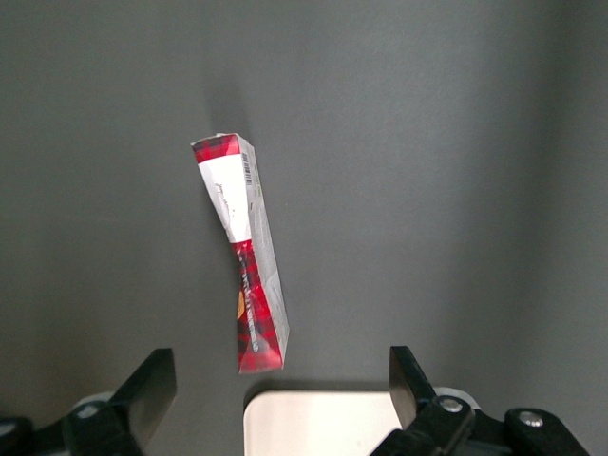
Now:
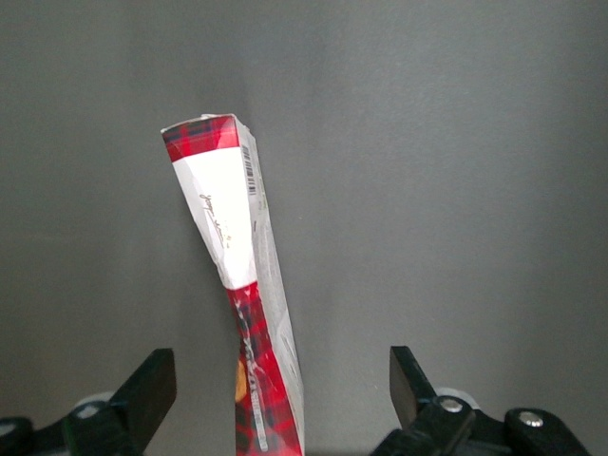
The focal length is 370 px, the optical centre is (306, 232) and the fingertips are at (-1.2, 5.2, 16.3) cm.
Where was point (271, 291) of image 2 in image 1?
[263, 254]
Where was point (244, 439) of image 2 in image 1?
[243, 343]
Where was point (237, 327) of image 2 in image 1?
[238, 267]
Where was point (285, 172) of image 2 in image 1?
[275, 171]
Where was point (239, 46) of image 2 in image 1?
[243, 82]
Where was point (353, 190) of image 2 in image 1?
[325, 184]
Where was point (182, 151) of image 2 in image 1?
[204, 157]
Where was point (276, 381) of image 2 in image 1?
[264, 304]
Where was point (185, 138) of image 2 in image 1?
[206, 148]
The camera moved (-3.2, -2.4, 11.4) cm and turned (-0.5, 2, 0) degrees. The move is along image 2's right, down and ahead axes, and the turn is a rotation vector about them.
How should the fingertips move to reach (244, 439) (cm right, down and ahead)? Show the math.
Same point in image 1: (243, 343)
Lens distortion: small
Without the rotation = (243, 343) rotated by (0.5, -2, 0) degrees = (230, 340)
Disparity in y = 340 - 439 = -99 px
Pixels from centre = 340 - 232 = 108 px
Depth = (focal length × move down - pixels from centre × move ahead) / disparity = (370 × (-2.4) - 108 × 11.4) / (-99) = (-888 - 1231.2) / (-99) = -2119.2 / (-99) = 21.4 cm
Right of the camera = (x - centre x) × depth / focal length = (244 - 306) × 21.4 / 370 = -3.6 cm
Down from the camera = (y - centre y) × depth / focal length = (439 - 232) × 21.4 / 370 = 12.0 cm
Offset = (right, down, depth) - fingertips = (-3.6, 12.0, 21.4) - (-1.2, 5.2, 16.3) = (-2.4, 6.8, 5.1) cm
Between the fingers? no
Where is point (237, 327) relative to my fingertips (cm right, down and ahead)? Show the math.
Same point in image 1: (238, 267)
Lens distortion: small
Without the rotation = (238, 267) rotated by (0.5, -2, 0) degrees = (225, 264)
Disparity in y = 264 - 327 = -63 px
Pixels from centre = 264 - 232 = 32 px
Depth = (focal length × move down - pixels from centre × move ahead) / disparity = (370 × (-2.4) - 32 × 11.4) / (-63) = (-888 - 364.8) / (-63) = -1252.8 / (-63) = 19.9 cm
Right of the camera = (x - centre x) × depth / focal length = (237 - 306) × 19.9 / 370 = -3.7 cm
Down from the camera = (y - centre y) × depth / focal length = (327 - 232) × 19.9 / 370 = 5.1 cm
Offset = (right, down, depth) - fingertips = (-3.7, 5.1, 19.9) - (-1.2, 5.2, 16.3) = (-2.5, -0.1, 3.6) cm
Between the fingers? no
